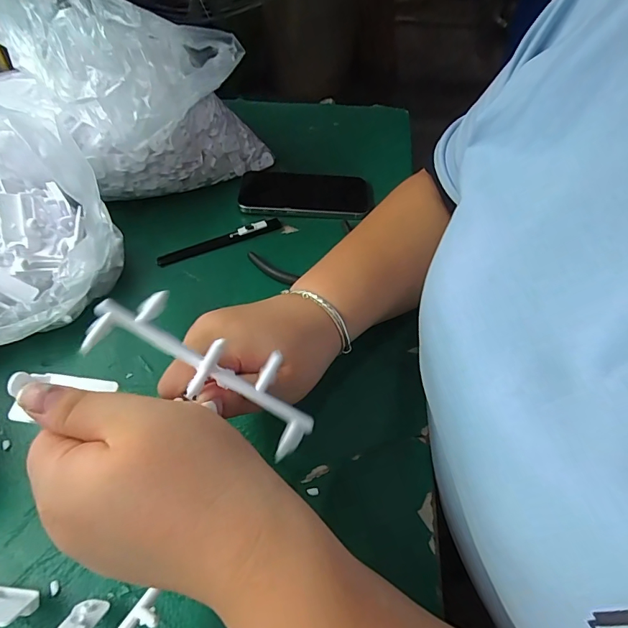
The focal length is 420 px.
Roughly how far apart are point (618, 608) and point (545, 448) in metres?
0.05

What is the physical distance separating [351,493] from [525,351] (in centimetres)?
15.4

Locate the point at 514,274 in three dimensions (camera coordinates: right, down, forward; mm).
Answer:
(99, -19, 209)

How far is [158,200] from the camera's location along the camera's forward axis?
473 mm

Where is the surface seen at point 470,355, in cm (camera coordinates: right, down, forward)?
(7.6, 2.0, 20.5)

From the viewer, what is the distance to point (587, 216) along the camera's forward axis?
19.5 cm

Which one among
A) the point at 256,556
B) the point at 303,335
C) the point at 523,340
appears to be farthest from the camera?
the point at 303,335

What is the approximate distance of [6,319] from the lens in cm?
30.7

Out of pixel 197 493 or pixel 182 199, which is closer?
pixel 197 493

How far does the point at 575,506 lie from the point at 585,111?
186 millimetres

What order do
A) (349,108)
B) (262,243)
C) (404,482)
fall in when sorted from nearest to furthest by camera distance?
(404,482) → (262,243) → (349,108)

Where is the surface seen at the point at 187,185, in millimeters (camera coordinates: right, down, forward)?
(-141, -142, 467)

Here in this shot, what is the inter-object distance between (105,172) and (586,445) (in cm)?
42.2

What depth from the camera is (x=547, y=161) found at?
0.23m

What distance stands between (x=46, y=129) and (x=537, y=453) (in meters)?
0.40

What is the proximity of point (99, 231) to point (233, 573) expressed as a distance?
0.842ft

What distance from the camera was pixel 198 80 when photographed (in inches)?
14.49

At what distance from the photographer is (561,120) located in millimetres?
221

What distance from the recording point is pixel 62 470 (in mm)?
162

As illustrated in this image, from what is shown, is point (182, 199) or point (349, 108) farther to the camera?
point (349, 108)

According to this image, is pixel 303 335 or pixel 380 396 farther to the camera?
pixel 380 396

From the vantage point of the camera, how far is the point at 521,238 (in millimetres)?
217

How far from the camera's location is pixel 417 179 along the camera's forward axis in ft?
1.26
